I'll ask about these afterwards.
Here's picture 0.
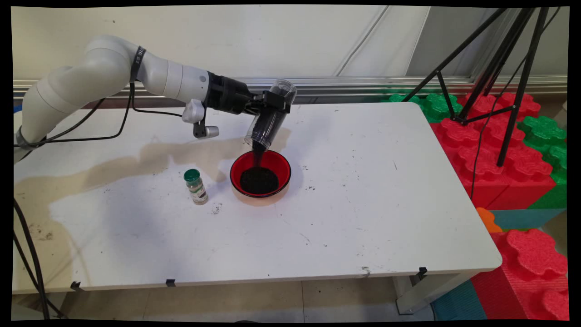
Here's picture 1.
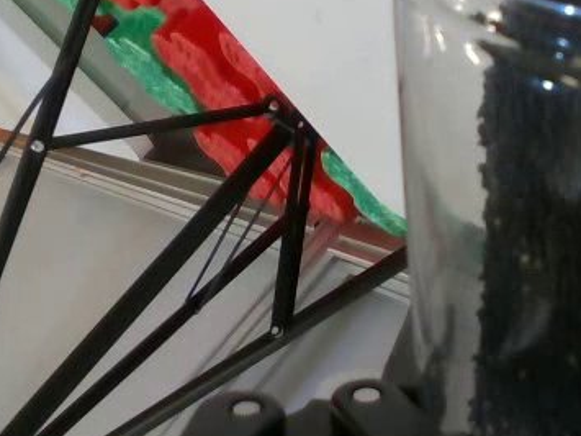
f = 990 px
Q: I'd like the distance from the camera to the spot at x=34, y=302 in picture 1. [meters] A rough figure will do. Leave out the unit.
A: 1.8
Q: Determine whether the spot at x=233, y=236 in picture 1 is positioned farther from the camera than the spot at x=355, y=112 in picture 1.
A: Yes.
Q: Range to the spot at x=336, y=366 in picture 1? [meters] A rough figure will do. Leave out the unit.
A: 1.1
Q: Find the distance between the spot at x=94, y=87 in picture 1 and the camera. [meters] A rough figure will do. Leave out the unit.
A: 1.2
